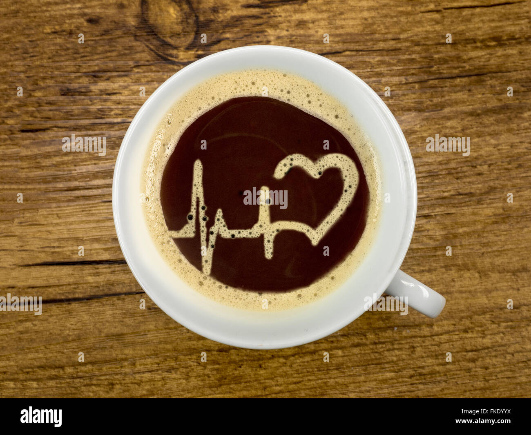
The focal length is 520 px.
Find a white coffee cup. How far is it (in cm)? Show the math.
Position in the image: (335, 300)
Edge pixels: (118, 165), (444, 300)
Apparent size = √((444 - 118)² + (300 - 165)²) = 353 px
True size ≈ 11.3 cm
Distance from the camera = focal length · true size / apparent size = 520 · 11.3 / 353 = 16.6 cm
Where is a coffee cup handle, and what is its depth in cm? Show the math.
Position in the image: (417, 295)
Edge pixels: (392, 279), (442, 309)
Apparent size = √((442 - 392)² + (309 - 279)²) = 58 px
True size ≈ 1.8 cm
Distance from the camera = focal length · true size / apparent size = 520 · 1.8 / 58 = 16.1 cm
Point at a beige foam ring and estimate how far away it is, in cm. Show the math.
Position in the image: (286, 94)
Edge pixels: (244, 309), (270, 71)
Apparent size = √((270 - 244)² + (309 - 71)²) = 239 px
True size ≈ 8.0 cm
Distance from the camera = focal length · true size / apparent size = 520 · 8.0 / 239 = 17.4 cm
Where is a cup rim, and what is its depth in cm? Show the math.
Position in the image: (407, 179)
Edge pixels: (114, 221), (416, 179)
Apparent size = √((416 - 114)² + (221 - 179)²) = 305 px
True size ≈ 9.6 cm
Distance from the camera = focal length · true size / apparent size = 520 · 9.6 / 305 = 16.4 cm
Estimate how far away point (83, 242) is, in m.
0.196
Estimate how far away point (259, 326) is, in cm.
17.3
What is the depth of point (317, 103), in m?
0.175
